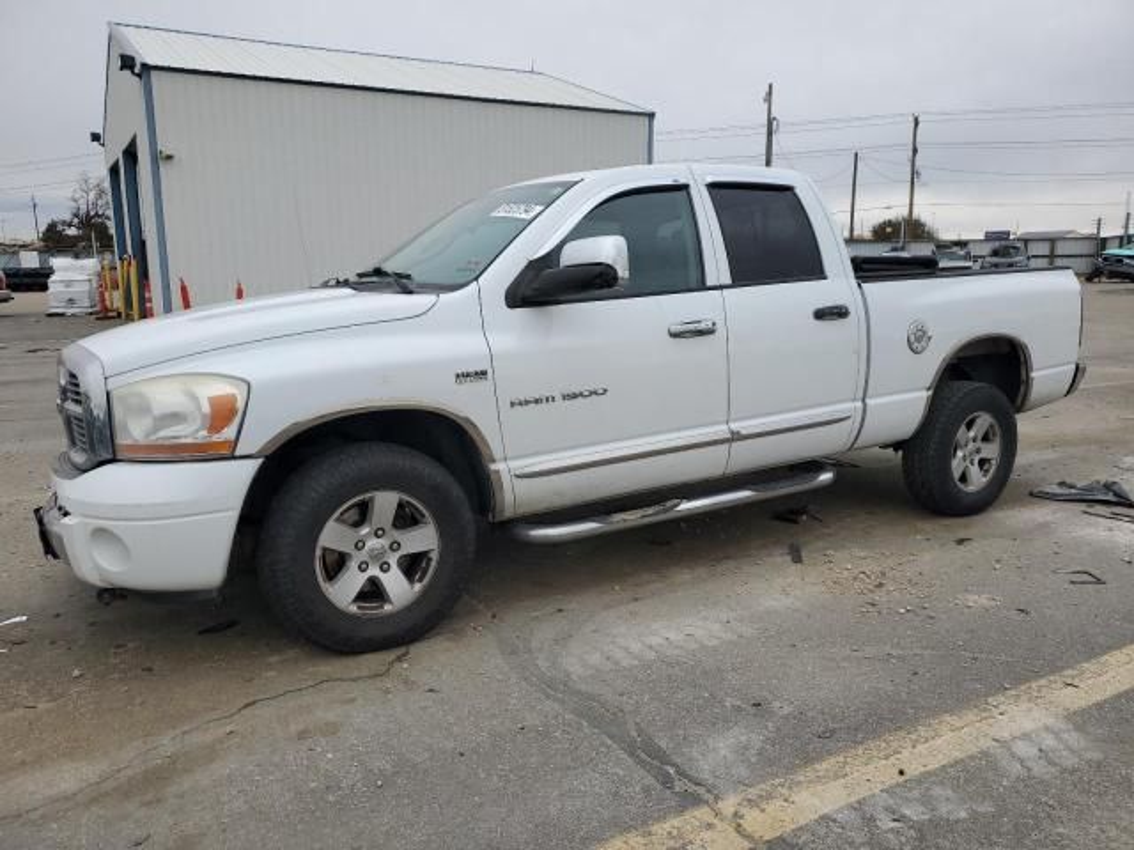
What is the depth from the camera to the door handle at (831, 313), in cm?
467.6
